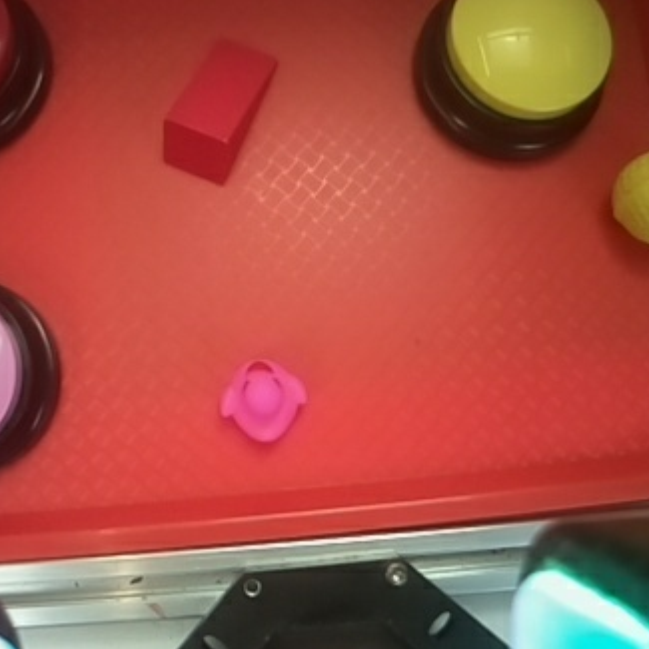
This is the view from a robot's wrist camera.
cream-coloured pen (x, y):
No cream-coloured pen in view.
the small matte red wedge block longest visible dimension:
6.1 centimetres.
pink rubber duck in frame:
True.
yellow dome button (x, y):
[524, 46]
